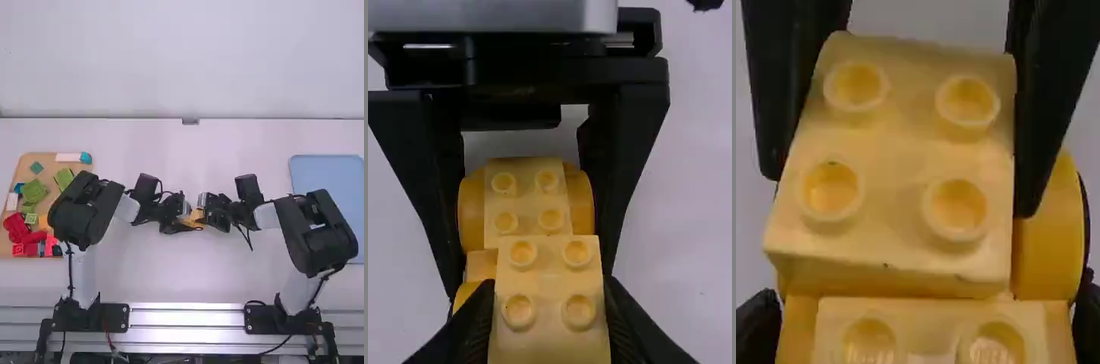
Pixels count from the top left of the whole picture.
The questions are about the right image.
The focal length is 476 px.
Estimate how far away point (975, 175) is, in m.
0.067
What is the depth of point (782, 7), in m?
0.064
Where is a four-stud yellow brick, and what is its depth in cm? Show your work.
Pixel: (896, 164)
Endpoints: (886, 296), (893, 38)
Span in the image = √((893 - 886)² + (296 - 38)²) = 258 px
True span ≈ 4.0 cm
Depth = focal length · true span / span in the image = 476 · 4.0 / 258 = 7.4 cm
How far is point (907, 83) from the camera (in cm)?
7.4
